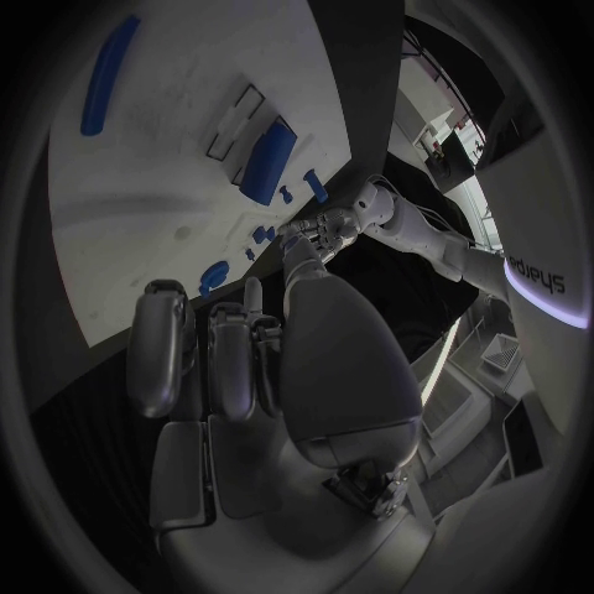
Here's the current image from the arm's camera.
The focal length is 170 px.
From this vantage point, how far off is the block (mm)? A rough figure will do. 123
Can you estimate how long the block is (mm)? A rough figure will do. 65
